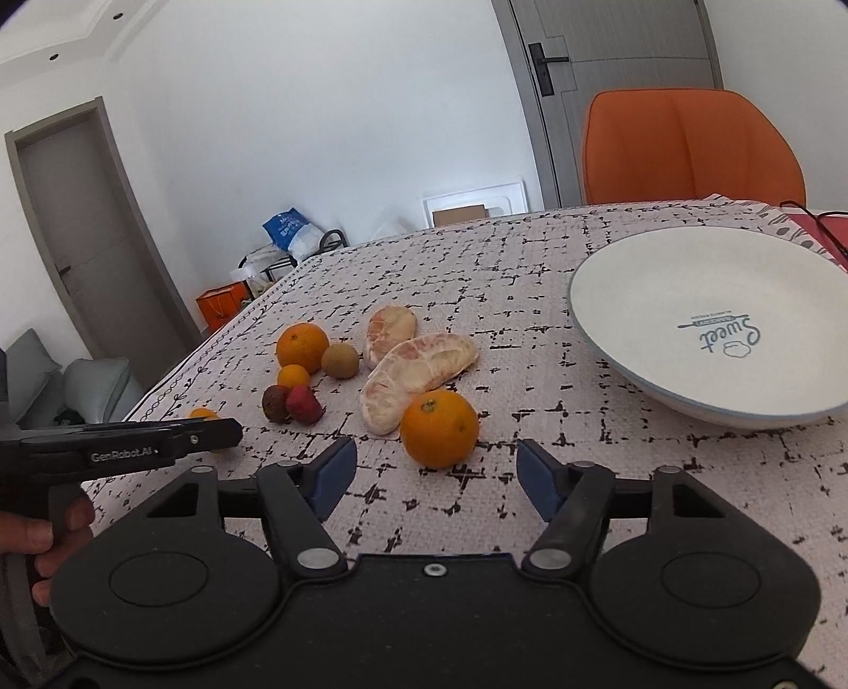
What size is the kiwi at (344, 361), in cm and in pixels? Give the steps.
Actual size: about 2.8 cm
Opposite edges: (321, 361), (359, 361)
Size in the image = 359 - 321 = 38 px
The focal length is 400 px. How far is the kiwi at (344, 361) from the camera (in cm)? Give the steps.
Distance from the camera = focal length * actual size / size in the image = 400 * 2.8 / 38 = 29.5 cm
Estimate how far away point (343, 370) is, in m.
0.275
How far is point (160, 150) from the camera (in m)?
1.873
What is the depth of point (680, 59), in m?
1.020
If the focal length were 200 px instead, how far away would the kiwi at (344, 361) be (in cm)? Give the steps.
Distance from the camera = focal length * actual size / size in the image = 200 * 2.8 / 38 = 14.7 cm
